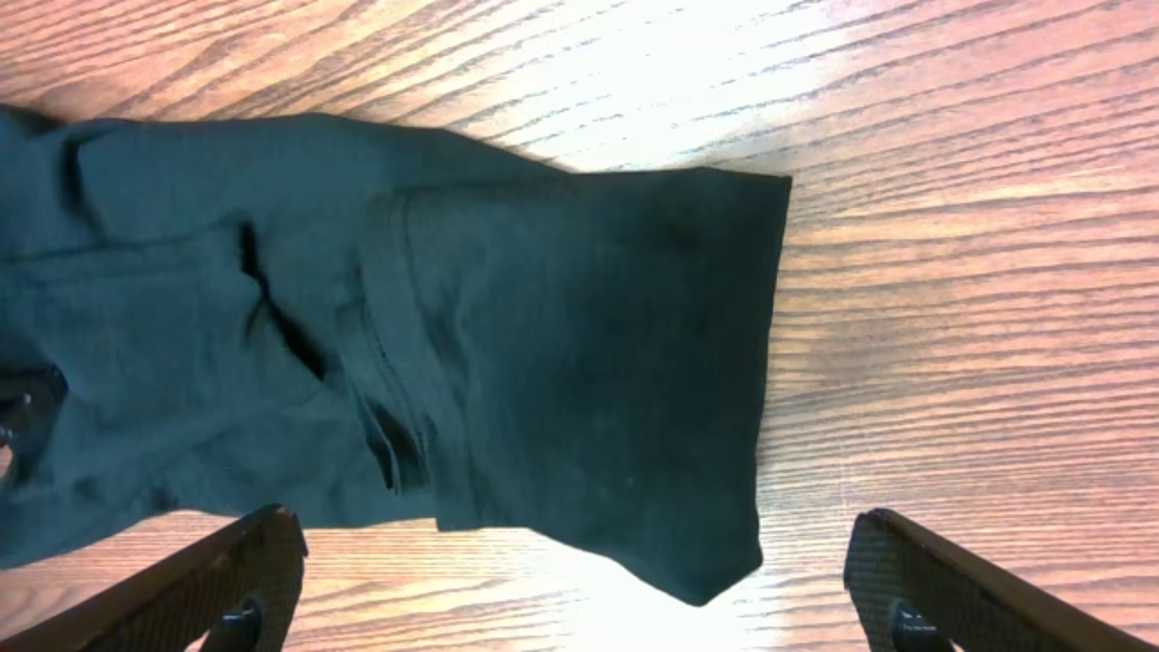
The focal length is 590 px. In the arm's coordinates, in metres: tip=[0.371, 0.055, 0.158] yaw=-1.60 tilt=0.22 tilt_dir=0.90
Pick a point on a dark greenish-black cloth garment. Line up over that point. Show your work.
Dark greenish-black cloth garment: at (368, 325)
Where the gripper would land: (636, 321)
Offset right in the picture ≈ -0.109 m
Offset up in the picture ≈ -0.009 m
Picture right, in the arm's axes = (cos(yaw), sin(yaw)) = (cos(-1.60), sin(-1.60)) = (-0.029, -1.000)
Picture up, in the arm's axes = (-sin(yaw), cos(yaw)) = (1.000, -0.029)
Move = offset right · picture right + offset up · picture up = -0.109 · (-0.029, -1.000) + (-0.009) · (1.000, -0.029) = (-0.006, 0.109) m
Target = tip + move = (0.371, 0.055) + (-0.006, 0.109) = (0.365, 0.164) m
Distance to move = √((-0.006)² + 0.109²) = 0.109 m
Lined up before the move (within 0.02 m)? 0.109 ≥ 0.02, so no
